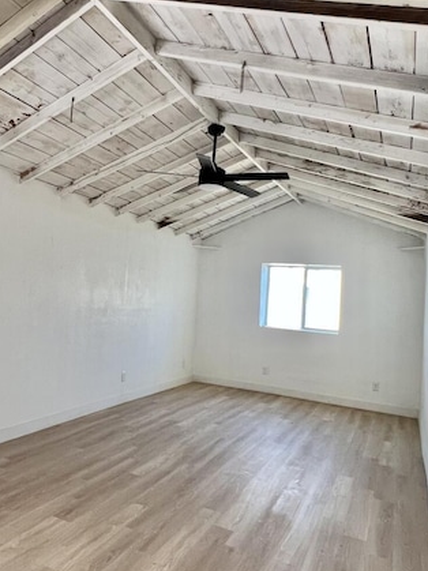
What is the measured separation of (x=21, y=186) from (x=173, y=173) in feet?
5.38

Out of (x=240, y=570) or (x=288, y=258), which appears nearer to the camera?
(x=240, y=570)

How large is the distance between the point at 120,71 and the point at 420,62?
1.65 metres

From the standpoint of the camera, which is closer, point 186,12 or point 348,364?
point 186,12

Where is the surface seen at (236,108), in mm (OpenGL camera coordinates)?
(152, 1436, -3914)

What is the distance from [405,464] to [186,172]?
3.61 m

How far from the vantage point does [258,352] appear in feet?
25.9

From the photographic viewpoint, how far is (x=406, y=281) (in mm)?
7254

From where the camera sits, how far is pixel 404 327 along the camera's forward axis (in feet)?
23.8

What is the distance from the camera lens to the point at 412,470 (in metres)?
4.79

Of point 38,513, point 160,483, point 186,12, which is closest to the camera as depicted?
point 186,12

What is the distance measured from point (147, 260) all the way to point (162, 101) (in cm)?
339

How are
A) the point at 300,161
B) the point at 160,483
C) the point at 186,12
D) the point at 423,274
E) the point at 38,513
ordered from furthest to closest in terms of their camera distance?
the point at 423,274 → the point at 300,161 → the point at 160,483 → the point at 38,513 → the point at 186,12

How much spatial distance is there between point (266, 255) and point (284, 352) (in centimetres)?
154

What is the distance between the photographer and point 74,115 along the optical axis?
3.39m

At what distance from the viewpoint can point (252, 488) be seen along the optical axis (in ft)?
12.6

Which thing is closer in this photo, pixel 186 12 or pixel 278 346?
pixel 186 12

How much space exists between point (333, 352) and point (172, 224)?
3.06m

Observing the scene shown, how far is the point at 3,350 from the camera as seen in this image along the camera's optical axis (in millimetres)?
4077

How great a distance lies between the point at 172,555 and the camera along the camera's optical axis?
2.70 m

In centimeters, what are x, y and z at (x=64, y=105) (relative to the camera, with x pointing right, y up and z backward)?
(-103, 124, -312)

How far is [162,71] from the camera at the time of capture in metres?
2.96

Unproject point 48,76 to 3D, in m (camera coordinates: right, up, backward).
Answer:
(-1.05, 1.32, -2.85)
